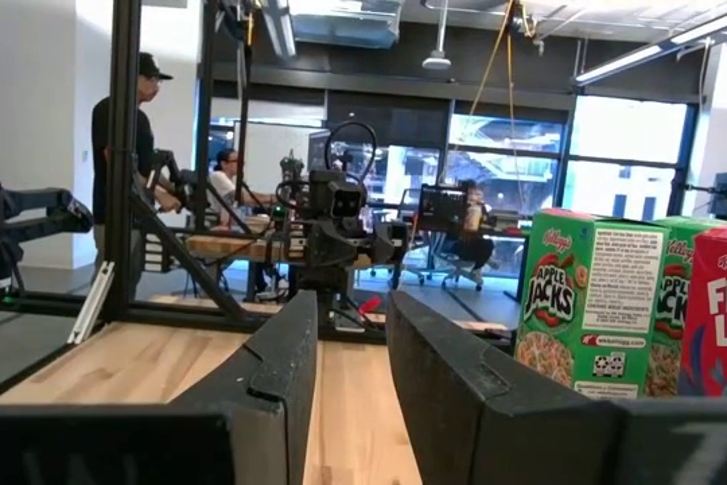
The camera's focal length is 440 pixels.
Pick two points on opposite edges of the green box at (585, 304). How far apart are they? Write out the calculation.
Physical size ≈ 7.7 cm
Edges: (523, 295), (652, 315)
Size in the image = √((652 − 523)² + (315 − 295)²) = 131 px
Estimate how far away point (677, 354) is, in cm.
26.2
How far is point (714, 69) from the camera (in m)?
4.12
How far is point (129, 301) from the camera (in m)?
0.79
